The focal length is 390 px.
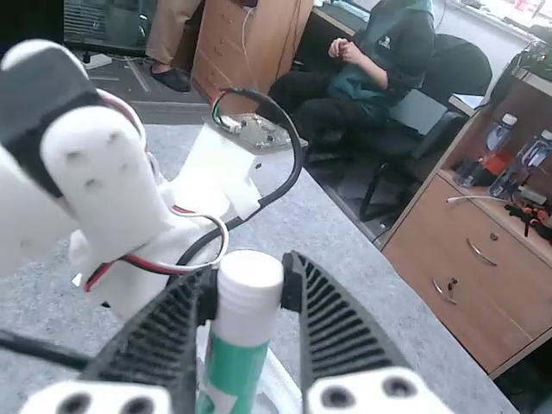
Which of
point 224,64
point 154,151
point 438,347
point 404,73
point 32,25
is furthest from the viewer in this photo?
point 224,64

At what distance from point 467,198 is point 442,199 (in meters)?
0.075

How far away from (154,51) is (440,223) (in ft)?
4.978

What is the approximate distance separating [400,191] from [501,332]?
83.5 centimetres

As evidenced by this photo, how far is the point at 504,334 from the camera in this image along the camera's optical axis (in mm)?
1034

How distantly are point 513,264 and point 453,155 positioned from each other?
1.051 feet

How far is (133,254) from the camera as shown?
0.548 ft

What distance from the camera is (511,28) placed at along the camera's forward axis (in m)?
1.396

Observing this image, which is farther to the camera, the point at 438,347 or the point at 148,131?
the point at 148,131

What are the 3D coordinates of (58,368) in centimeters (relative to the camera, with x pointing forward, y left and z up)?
(33.7, 18.2, -14.3)

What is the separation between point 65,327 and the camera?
1.193 feet

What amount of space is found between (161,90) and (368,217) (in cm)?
111.9

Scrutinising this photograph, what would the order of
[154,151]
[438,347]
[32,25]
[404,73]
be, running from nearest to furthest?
[438,347] → [154,151] → [32,25] → [404,73]

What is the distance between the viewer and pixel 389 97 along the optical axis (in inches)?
55.33

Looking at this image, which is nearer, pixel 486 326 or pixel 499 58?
pixel 486 326

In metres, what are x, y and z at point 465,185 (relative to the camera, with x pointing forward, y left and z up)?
(1.074, -0.531, 0.044)

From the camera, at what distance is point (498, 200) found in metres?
1.059

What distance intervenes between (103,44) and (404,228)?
166.1cm

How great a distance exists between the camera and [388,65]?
136.7 centimetres

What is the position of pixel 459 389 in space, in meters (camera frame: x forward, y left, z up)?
(0.456, -0.219, -0.217)

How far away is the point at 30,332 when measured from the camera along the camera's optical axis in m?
0.351

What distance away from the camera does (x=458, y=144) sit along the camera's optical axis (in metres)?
1.071

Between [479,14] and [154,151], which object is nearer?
[154,151]
